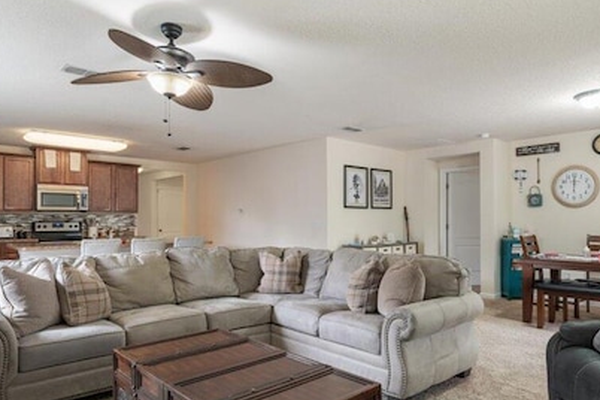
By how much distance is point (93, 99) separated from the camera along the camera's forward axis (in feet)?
13.8

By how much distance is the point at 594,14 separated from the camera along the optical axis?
2432 millimetres

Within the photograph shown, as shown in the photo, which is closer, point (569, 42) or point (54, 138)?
point (569, 42)

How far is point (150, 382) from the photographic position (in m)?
1.82

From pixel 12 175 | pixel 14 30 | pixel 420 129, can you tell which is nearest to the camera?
pixel 14 30

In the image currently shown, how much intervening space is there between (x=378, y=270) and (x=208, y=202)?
18.7 ft

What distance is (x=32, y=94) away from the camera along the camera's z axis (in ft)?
13.2

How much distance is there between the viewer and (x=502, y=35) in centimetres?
271

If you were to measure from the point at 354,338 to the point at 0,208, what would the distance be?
5997 mm

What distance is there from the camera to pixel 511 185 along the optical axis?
6371 mm

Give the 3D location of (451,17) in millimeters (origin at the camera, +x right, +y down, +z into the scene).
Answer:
(874, -1046, 2482)

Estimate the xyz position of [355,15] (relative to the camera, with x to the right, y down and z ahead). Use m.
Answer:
(0.32, -1.05, 2.48)

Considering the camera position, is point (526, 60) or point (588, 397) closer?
point (588, 397)

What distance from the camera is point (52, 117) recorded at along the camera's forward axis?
16.1ft

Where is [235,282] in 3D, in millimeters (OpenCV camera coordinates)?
(-629, 815, 4163)

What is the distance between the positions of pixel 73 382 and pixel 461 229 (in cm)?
619

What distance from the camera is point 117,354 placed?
2141 millimetres

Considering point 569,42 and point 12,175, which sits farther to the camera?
point 12,175

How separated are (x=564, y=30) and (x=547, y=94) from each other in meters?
1.48

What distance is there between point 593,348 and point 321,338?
1727 mm

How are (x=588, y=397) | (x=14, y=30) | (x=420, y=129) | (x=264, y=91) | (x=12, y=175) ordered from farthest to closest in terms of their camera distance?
(x=12, y=175) > (x=420, y=129) > (x=264, y=91) > (x=14, y=30) > (x=588, y=397)

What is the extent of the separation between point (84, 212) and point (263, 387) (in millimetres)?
6753

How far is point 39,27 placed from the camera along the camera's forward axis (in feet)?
8.67
